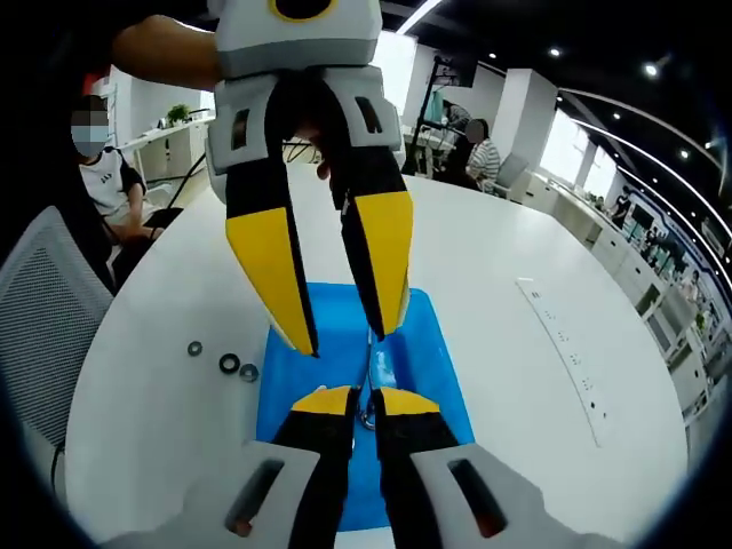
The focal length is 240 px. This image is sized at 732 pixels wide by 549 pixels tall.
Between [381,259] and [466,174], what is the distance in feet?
7.478

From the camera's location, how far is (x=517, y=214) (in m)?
0.638

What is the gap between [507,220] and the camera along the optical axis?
0.561m

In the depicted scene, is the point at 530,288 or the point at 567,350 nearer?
the point at 567,350

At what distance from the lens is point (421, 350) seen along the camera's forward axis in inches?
7.33

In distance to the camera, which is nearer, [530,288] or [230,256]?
[230,256]

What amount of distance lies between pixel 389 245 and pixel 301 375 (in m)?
0.144

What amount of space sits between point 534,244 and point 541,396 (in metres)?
0.430

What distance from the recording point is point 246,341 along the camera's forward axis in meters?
0.190

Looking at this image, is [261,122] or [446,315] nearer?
[261,122]

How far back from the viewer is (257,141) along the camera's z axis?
0.231 feet

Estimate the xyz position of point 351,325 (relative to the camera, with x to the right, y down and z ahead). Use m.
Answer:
(-0.014, 0.040, 0.212)

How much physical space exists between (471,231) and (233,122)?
1.495 ft

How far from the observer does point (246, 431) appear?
13.3 centimetres

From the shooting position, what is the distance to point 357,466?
129 mm

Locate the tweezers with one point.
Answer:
[373, 364]

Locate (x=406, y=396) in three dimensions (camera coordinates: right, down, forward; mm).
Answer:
(17, 50, 95)

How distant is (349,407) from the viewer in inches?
3.42
